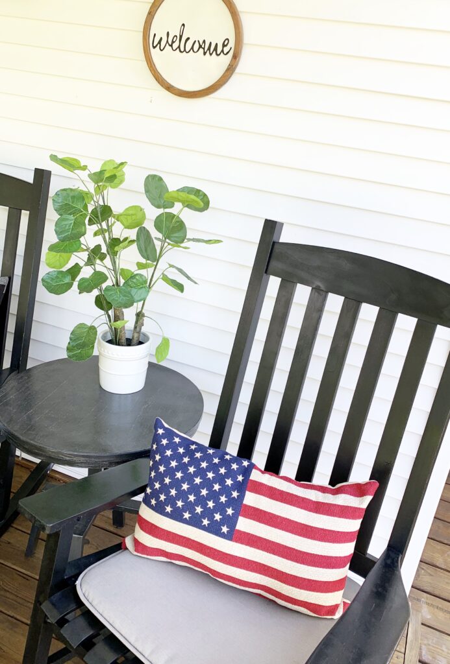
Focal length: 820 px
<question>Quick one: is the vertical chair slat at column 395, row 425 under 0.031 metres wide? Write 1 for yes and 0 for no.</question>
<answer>0</answer>
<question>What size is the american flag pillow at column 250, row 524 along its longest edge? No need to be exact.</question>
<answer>About 0.5 metres.</answer>
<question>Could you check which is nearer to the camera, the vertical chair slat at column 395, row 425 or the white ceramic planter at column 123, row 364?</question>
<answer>The vertical chair slat.</answer>
